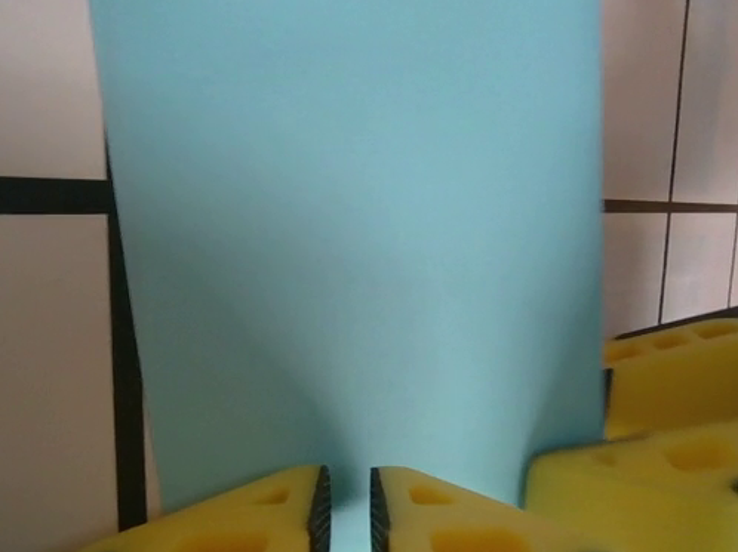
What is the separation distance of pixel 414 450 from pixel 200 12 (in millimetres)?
85

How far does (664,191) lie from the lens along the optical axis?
0.208m

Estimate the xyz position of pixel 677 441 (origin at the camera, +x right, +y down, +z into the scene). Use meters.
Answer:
(0.054, 0.029, 0.105)

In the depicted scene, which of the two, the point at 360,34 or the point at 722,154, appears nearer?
the point at 360,34

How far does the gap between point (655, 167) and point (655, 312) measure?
0.053m

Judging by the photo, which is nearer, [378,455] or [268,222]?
[268,222]

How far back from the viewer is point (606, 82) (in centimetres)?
16.5

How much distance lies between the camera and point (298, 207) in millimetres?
89

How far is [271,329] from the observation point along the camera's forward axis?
0.289 feet

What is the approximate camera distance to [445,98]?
0.366ft

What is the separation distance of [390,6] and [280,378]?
0.064m

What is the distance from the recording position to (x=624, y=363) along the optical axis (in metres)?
0.144

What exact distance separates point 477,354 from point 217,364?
63 mm

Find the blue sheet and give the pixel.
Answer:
(344, 216)

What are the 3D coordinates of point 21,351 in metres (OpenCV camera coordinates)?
(-0.039, 0.008, 0.063)

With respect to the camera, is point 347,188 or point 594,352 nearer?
point 347,188

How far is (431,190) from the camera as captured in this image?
112 mm

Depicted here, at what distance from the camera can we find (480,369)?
12.6 centimetres
